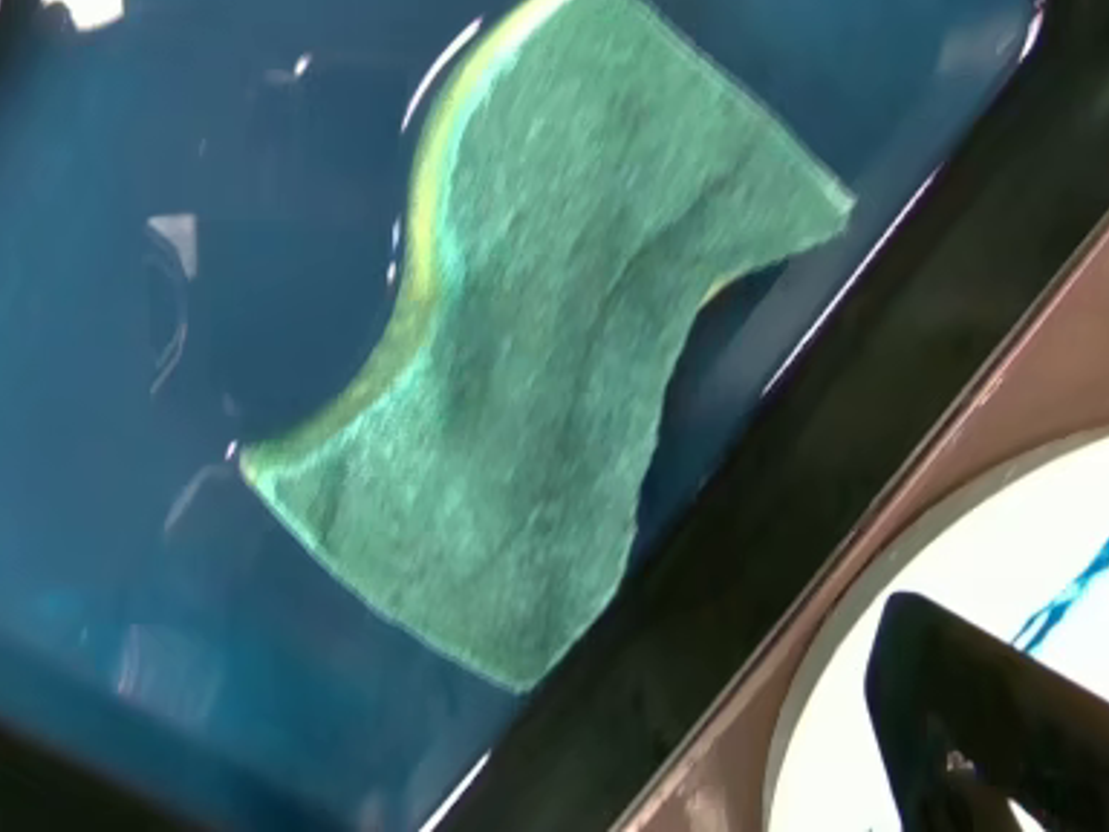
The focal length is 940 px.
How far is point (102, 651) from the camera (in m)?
0.203
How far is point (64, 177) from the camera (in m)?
0.182
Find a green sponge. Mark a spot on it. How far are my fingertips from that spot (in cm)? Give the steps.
Where the fingertips would meet: pixel (413, 647), depth ≈ 9.5 cm
Green sponge: pixel (622, 186), depth ≈ 15.8 cm
Ahead = object depth - fingertip depth = 15.8 - 9.5 = 6.3 cm
Right of the fingertips ≈ 3.5 cm
Down from the fingertips ≈ -5.5 cm
Distance = sqrt(ahead^2 + right^2 + down^2) = sqrt(6.3^2 + 3.5^2 + (-5.5)^2) = 9.1 cm
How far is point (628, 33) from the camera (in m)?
0.152
